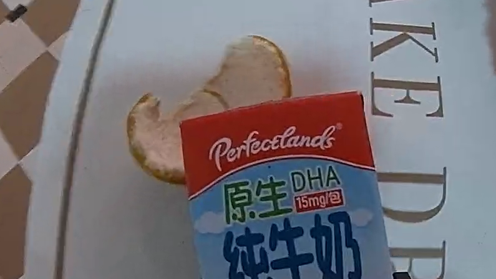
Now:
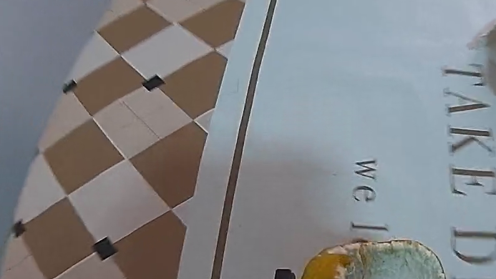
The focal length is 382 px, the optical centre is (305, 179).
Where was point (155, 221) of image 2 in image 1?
[5, 178]
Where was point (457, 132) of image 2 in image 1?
[382, 27]
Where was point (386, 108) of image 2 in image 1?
[279, 1]
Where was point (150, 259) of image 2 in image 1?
[2, 226]
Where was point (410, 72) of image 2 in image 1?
out of view
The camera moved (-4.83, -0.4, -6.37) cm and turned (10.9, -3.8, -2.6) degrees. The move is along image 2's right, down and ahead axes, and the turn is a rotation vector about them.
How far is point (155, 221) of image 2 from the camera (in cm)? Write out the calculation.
Same point in image 1: (5, 178)
Lens distortion: too large to triangulate
Depth ≈ 21.7 cm
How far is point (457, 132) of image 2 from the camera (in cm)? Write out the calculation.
Same point in image 1: (382, 27)
Lens distortion: too large to triangulate
Depth ≈ 22.2 cm
